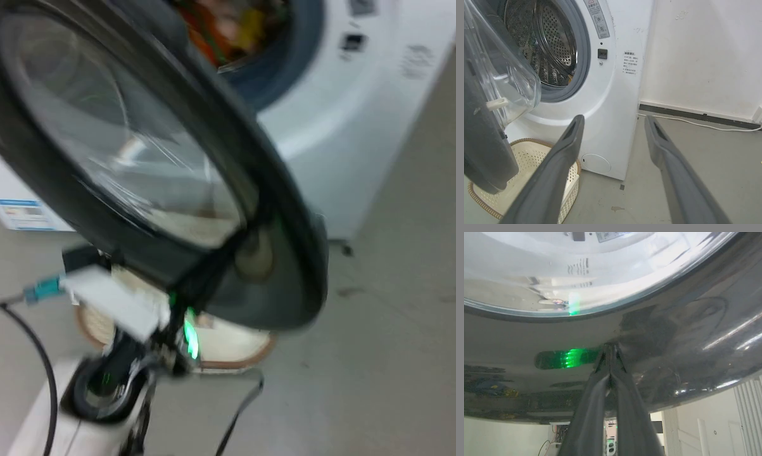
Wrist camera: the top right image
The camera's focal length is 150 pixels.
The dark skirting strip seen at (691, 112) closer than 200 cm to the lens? yes
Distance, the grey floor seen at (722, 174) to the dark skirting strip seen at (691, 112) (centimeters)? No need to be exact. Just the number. 38
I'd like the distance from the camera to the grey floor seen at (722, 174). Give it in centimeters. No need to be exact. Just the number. 65
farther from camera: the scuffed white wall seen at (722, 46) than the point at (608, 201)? yes
